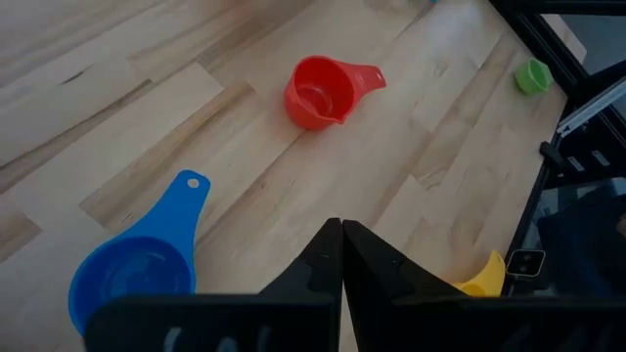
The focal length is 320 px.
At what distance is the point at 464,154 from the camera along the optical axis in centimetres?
47.7

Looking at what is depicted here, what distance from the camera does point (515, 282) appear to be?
1.396ft

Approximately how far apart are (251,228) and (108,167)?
140 mm

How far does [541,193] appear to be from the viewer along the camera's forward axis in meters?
0.539

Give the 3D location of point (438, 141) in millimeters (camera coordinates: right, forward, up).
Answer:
(179, 459, 55)

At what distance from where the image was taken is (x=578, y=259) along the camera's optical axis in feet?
3.365

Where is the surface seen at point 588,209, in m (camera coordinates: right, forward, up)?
(0.970, 1.112, -0.108)

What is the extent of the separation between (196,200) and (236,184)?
0.202 ft

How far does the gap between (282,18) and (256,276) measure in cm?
30.9

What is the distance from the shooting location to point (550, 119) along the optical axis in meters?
0.601

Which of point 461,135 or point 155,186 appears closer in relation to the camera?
point 155,186

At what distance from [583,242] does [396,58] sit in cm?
105.6

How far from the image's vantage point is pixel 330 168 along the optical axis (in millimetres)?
373

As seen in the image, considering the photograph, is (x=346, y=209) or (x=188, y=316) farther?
(x=346, y=209)

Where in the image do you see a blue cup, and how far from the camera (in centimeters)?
(132, 279), 25.5 centimeters

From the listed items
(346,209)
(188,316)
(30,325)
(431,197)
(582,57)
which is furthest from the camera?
(582,57)

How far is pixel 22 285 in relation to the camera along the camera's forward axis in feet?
0.781

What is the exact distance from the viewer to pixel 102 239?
0.265 m
